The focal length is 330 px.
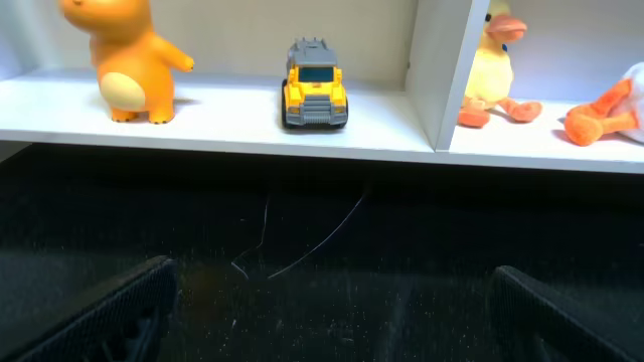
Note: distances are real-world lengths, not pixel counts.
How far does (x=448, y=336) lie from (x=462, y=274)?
0.218ft

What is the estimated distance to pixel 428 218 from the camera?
0.348 m

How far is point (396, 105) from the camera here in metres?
0.378

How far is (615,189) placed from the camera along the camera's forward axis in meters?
0.399

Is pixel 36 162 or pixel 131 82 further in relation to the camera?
pixel 36 162

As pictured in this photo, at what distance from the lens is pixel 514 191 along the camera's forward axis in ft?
1.286

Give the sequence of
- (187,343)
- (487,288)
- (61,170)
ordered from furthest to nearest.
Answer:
(61,170), (487,288), (187,343)

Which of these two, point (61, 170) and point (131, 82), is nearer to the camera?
point (131, 82)

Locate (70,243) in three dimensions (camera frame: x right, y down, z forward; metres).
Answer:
(-0.232, 0.059, 0.307)

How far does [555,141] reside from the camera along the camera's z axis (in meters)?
0.305

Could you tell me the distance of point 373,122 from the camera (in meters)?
0.339

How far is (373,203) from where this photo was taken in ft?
1.210

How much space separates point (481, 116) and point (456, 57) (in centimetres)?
9.5

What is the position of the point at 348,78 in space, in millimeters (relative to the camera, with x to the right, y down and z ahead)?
(46, -142, 449)

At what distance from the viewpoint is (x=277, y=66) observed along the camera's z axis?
0.446 metres

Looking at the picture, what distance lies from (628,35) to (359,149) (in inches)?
13.23

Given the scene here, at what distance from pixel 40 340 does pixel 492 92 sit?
378mm

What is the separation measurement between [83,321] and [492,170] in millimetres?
459

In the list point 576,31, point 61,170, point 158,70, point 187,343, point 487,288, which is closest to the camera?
point 187,343

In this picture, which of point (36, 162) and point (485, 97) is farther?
point (36, 162)

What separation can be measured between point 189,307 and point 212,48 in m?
0.335

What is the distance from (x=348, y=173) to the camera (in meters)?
0.417

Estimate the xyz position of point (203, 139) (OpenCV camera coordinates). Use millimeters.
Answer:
(-102, -39, 300)
